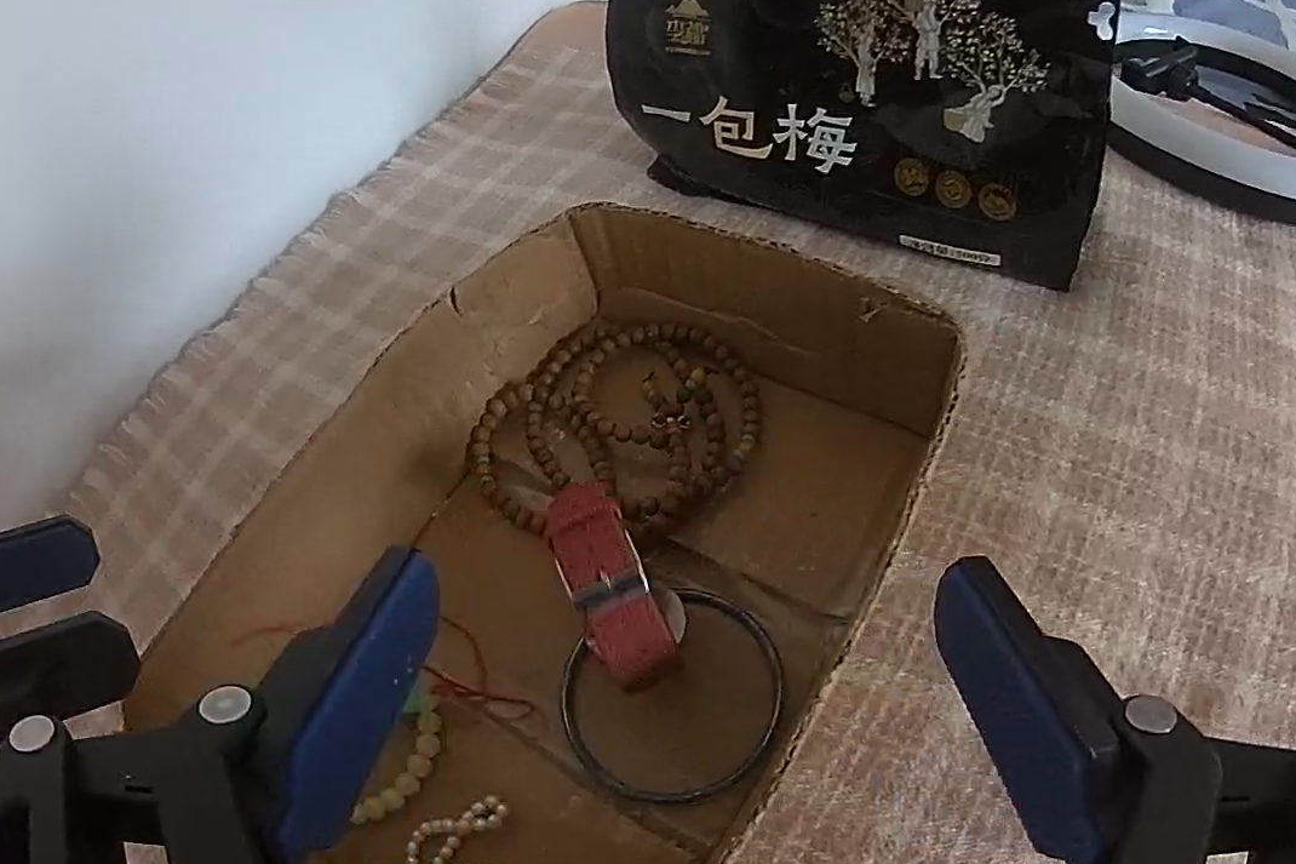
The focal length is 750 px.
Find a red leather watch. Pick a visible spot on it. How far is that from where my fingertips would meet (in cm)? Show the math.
Where the fingertips would meet: pixel (686, 557), depth ≈ 12.9 cm
Red leather watch: pixel (596, 558), depth ≈ 18.8 cm
Ahead = object depth − fingertip depth = 18.8 − 12.9 = 5.9 cm
Right of the fingertips ≈ -2.3 cm
Down from the fingertips ≈ 1.7 cm
Straight-line distance = √(ahead² + right² + down²) = √(5.9² + (-2.3)² + 1.7²) = 6.6 cm
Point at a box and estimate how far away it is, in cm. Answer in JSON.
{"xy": [852, 360], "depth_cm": 25.5}
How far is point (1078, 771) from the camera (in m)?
0.06
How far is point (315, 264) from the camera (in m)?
0.41
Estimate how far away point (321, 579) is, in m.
0.23
